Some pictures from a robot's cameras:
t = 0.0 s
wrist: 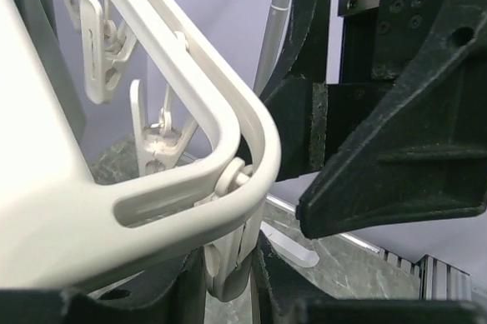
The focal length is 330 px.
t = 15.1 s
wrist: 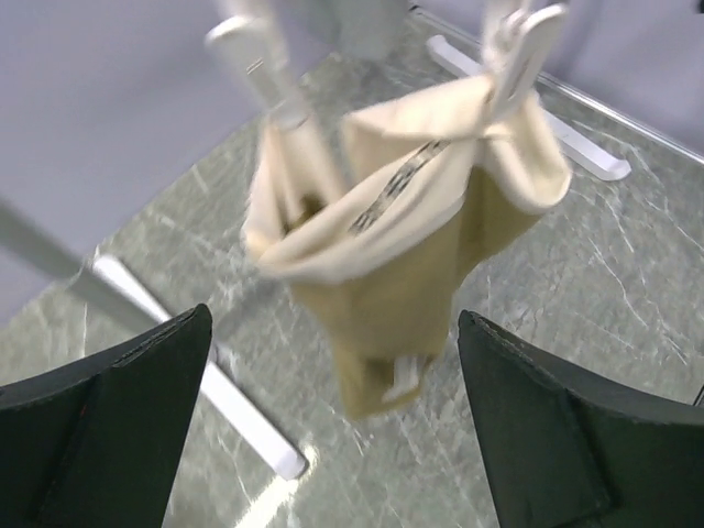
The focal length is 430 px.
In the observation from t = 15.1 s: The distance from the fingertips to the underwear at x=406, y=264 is 72 mm.
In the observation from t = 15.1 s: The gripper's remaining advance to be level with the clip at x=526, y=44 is 74 mm.
